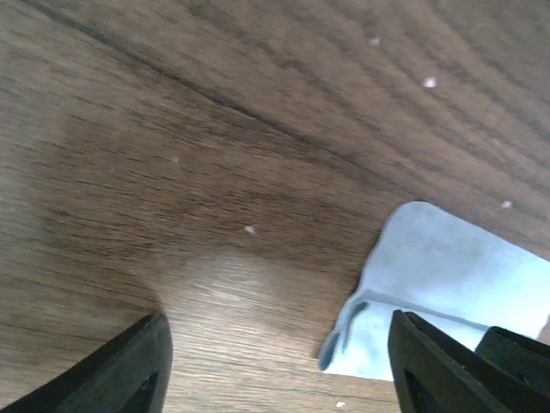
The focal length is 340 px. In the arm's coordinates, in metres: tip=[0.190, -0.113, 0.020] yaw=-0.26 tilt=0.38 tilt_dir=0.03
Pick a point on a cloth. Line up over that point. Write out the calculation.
Cloth: pixel (434, 266)
Going straight down, the gripper lands at: (262, 302)
Error right in the image ≈ 0.072 m
Error up in the image ≈ -0.002 m
Image right, in the arm's axes = (cos(yaw), sin(yaw)) = (cos(-0.26), sin(-0.26)) = (0.966, -0.257)
Image up, in the arm's axes = (-sin(yaw), cos(yaw)) = (0.257, 0.966)
Move = error right · image right + error up · image up = 0.072 · (0.966, -0.257) + (-0.002) · (0.257, 0.966) = (0.069, -0.020) m
Target = tip + move = (0.190, -0.113) + (0.069, -0.020) = (0.259, -0.133) m
Distance to move = √(0.069² + (-0.020)²) = 0.072 m
Lined up before the move (within 0.02 m)? 0.072 ≥ 0.02, so no
